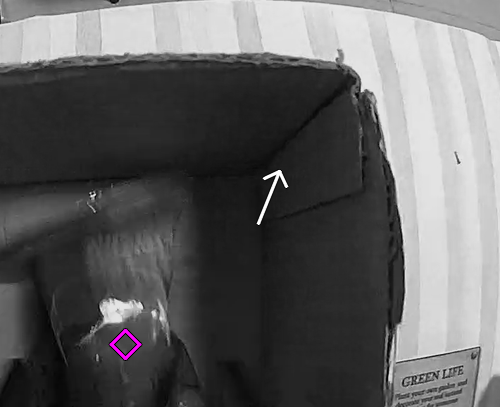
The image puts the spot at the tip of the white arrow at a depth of 16.3 cm.
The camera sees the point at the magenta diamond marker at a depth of 13.1 cm.
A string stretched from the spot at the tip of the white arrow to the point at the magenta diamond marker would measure 8.3 cm.
